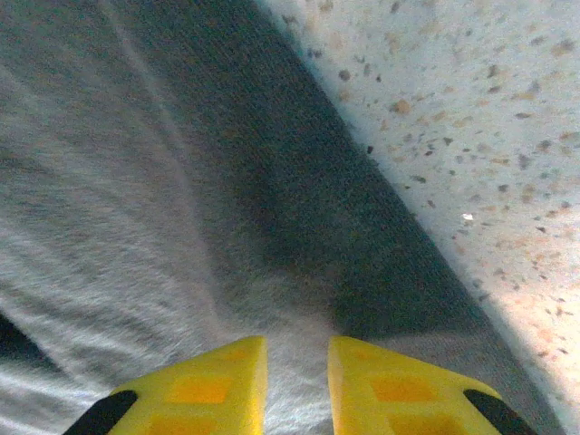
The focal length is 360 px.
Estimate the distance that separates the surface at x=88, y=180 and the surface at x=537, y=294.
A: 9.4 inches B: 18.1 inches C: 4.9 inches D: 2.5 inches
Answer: C
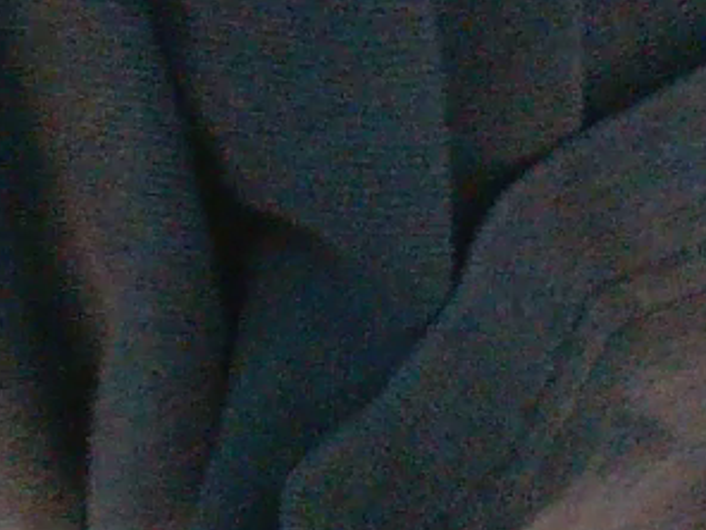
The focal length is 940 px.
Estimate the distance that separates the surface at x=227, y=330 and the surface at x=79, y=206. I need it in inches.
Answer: 0.8 inches
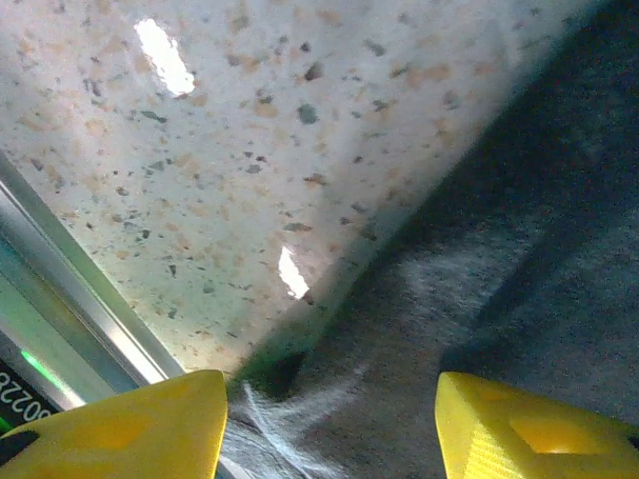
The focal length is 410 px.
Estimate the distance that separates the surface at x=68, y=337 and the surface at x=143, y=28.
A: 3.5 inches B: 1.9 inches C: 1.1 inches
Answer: A
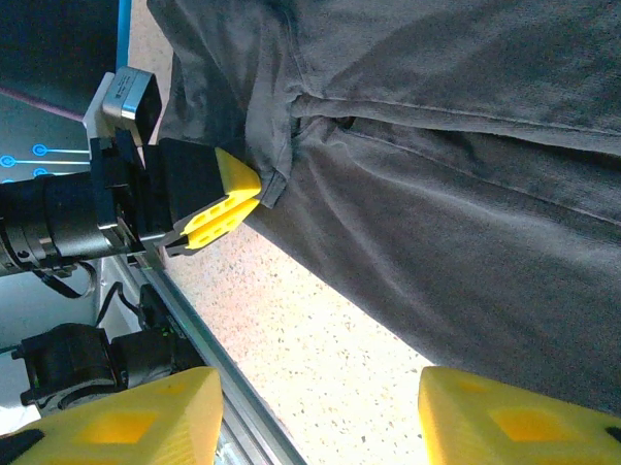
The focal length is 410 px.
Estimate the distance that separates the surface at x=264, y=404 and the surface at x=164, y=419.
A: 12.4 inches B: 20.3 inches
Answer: A
